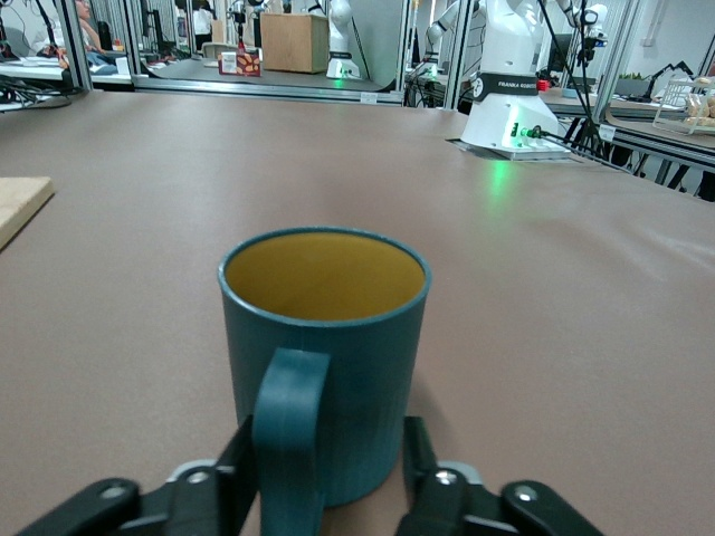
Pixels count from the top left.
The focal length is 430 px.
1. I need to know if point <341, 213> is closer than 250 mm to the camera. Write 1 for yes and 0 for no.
0
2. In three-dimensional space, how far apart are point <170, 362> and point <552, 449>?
208 mm
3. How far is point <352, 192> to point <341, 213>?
85 mm
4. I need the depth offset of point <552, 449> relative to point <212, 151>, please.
-514 mm
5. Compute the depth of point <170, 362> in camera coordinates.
247 mm
